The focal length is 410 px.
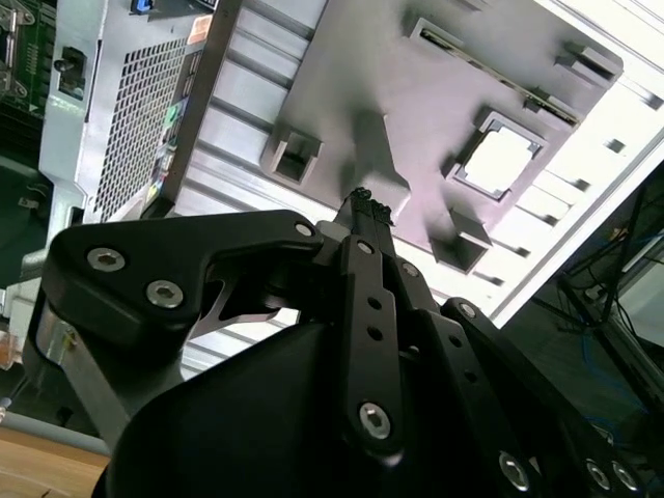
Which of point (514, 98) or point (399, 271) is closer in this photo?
point (399, 271)

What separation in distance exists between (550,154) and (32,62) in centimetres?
41.1

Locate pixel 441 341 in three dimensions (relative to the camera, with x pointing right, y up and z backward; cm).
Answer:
(2.5, -2.1, -9.1)

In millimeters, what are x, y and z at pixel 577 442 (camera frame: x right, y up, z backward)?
(50, -39, -82)

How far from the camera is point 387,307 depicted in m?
0.095

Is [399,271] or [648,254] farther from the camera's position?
[648,254]

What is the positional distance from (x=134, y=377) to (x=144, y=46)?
187 millimetres

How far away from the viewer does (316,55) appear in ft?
1.015

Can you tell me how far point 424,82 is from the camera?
31.5 centimetres

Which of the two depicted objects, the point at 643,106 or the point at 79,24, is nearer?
the point at 79,24

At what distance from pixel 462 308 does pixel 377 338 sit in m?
0.044

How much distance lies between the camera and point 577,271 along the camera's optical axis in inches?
50.20

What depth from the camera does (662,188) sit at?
121.1cm

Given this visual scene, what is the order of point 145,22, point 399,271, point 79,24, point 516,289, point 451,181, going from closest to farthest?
point 399,271 → point 79,24 → point 145,22 → point 451,181 → point 516,289

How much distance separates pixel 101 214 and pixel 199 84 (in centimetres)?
13.2

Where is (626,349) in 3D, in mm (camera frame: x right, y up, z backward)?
(727, -251, -1000)

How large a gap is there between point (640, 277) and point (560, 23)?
4.070 feet

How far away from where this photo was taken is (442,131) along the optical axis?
1.098ft

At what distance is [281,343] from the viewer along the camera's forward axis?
0.079 m

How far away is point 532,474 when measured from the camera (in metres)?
0.066

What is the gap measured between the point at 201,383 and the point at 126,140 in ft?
0.694

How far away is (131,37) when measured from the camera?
0.600 ft

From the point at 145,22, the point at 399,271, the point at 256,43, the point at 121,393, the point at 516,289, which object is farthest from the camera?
the point at 516,289
